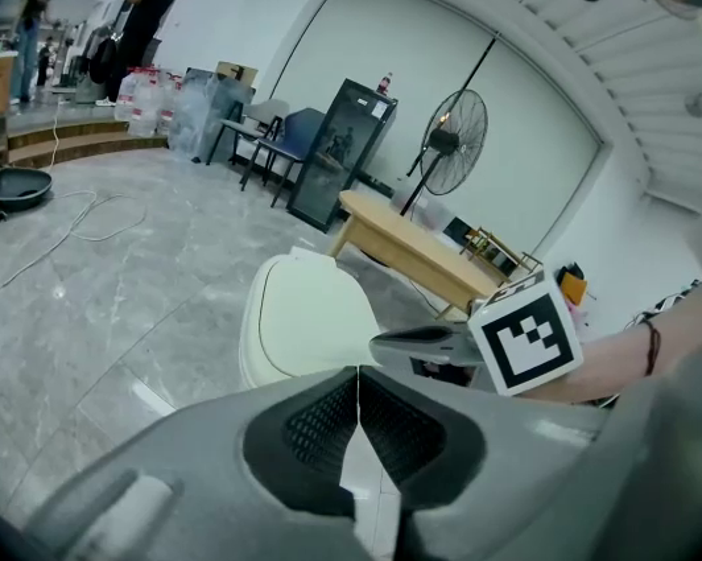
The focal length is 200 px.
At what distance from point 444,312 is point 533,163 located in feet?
6.352

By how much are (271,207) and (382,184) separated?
1.158m

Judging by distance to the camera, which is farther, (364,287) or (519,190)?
(519,190)

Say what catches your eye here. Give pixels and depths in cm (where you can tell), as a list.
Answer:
- fan (453,135): 110.5 cm
- bin (304,324)

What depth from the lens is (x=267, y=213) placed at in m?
1.323

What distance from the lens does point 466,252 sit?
6.123 feet

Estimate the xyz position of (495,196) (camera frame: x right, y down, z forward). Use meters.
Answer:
(1.529, -0.883, 1.715)

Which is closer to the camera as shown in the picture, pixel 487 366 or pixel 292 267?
pixel 487 366

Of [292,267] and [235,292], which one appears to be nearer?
[292,267]

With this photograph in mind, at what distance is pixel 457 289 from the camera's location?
751 mm

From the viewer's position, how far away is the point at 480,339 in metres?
0.117

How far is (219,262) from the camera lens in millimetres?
792

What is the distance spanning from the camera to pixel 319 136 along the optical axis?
1.160m

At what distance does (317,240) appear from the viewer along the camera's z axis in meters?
1.363

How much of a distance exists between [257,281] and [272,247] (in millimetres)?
830

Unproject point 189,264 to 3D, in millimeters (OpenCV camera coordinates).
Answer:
(-663, -57, 694)

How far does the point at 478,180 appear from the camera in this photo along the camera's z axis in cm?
168.1

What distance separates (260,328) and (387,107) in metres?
1.427
